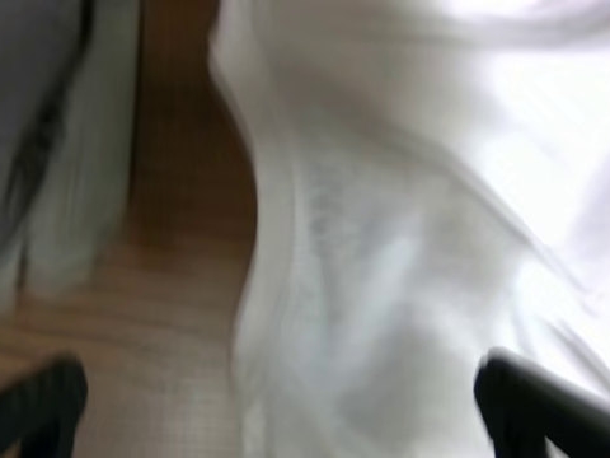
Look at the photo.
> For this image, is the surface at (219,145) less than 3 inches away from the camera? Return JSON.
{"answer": false}
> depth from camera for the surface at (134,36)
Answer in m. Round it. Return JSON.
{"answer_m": 0.16}
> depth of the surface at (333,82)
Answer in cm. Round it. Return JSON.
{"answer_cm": 18}
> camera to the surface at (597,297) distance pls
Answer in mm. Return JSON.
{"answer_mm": 193}
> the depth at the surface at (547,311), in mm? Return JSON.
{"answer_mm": 191}
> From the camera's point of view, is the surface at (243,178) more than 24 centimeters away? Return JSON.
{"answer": false}
